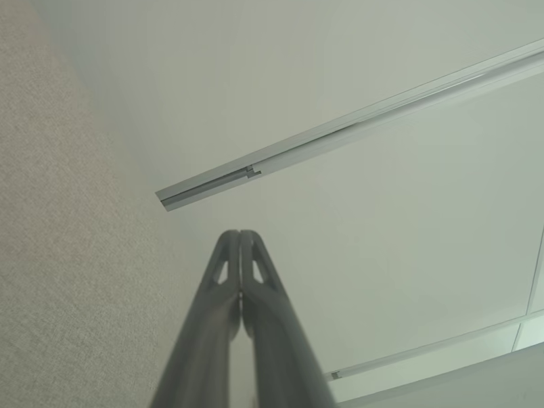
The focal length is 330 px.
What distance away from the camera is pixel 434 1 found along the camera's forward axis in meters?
0.49

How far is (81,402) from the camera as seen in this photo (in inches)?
7.55

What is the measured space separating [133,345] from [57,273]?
9.4cm

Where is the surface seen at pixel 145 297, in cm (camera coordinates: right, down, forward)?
(-12.1, 9.0, 30.6)

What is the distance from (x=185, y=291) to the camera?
40.5cm

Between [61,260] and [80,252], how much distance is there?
0.02 meters

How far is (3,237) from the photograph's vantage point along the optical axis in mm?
176

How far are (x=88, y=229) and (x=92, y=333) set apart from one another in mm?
82

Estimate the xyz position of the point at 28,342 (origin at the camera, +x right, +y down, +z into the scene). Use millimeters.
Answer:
(-138, 78, 170)

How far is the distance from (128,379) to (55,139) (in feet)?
0.65

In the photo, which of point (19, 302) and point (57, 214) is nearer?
point (19, 302)

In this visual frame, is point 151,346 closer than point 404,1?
Yes

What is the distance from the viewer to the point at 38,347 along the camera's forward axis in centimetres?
17.5

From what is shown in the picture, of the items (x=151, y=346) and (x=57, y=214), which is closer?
(x=57, y=214)

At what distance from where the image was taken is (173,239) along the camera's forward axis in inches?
16.90

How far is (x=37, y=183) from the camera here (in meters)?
0.22

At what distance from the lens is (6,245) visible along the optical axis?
176mm

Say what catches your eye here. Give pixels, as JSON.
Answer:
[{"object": "pale wall", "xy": [353, 241]}]
